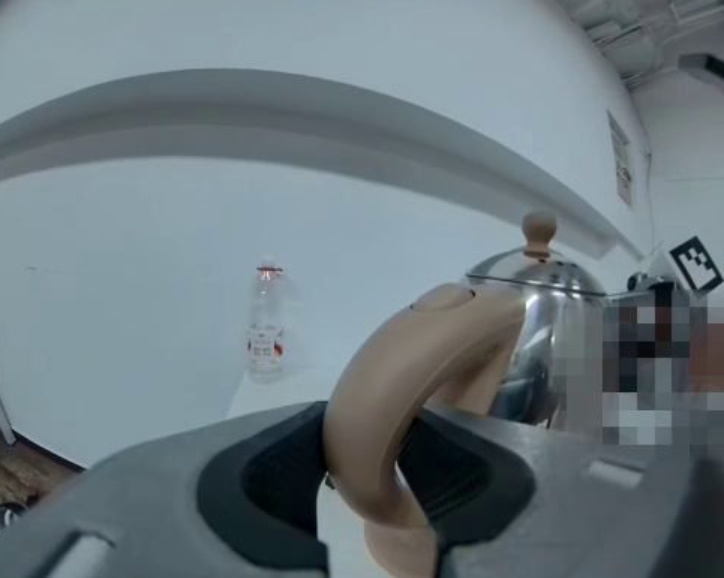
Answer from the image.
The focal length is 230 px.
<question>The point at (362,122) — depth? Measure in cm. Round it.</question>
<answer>Estimated at 53 cm.</answer>
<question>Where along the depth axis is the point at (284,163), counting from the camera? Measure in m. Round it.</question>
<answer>It's about 0.52 m away.</answer>
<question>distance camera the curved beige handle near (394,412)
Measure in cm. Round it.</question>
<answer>I'd say 8 cm.</answer>
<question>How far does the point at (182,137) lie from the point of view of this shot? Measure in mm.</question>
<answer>Maybe 439 mm.</answer>
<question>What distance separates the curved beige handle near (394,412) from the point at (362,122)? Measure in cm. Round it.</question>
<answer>Roughly 67 cm.</answer>
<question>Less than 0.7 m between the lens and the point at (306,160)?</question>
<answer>yes</answer>
